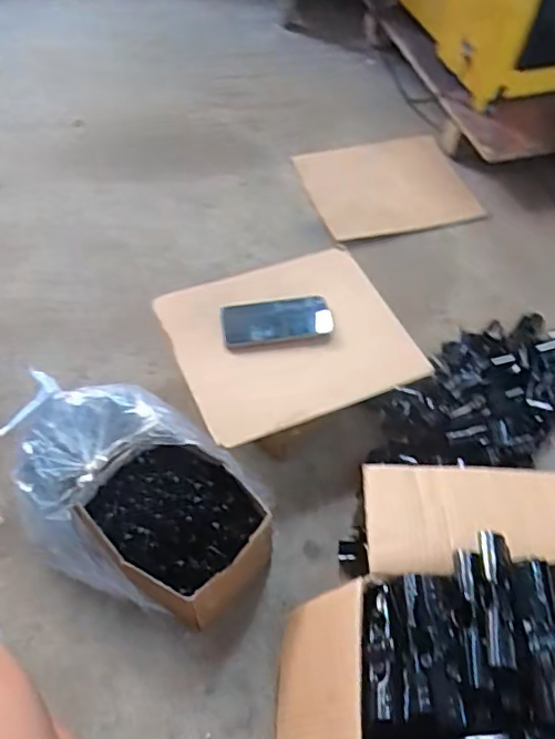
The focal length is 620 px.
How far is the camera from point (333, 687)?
56.6 centimetres

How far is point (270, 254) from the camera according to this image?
1082 millimetres

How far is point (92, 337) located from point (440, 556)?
0.62 m

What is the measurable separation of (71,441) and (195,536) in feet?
0.60

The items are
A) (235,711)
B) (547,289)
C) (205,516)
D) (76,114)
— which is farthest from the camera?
(76,114)

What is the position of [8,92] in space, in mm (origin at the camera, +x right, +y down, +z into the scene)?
(-581, -589, 1442)

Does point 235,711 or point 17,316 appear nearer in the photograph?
point 235,711

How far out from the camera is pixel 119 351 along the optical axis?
36.95 inches

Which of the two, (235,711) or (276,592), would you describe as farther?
(276,592)

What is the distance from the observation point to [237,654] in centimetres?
66.3

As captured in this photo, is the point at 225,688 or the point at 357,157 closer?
the point at 225,688

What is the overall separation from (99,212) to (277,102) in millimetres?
487

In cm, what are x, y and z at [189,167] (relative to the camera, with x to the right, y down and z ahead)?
(-15.7, -36.1, 119.1)

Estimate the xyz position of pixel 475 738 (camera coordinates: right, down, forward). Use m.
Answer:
(0.172, 0.322, 0.495)

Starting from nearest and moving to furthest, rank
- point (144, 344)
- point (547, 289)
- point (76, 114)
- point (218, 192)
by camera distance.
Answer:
point (144, 344) → point (547, 289) → point (218, 192) → point (76, 114)

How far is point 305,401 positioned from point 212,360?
131 mm

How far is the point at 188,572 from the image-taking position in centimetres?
69.8

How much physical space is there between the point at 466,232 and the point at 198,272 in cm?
48.6

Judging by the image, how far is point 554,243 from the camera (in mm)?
1095

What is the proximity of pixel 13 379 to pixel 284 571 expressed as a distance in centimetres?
48.7

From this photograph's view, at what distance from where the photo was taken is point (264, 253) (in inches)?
42.87

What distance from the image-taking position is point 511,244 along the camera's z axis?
3.633ft

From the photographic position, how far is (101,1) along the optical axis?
5.749 ft
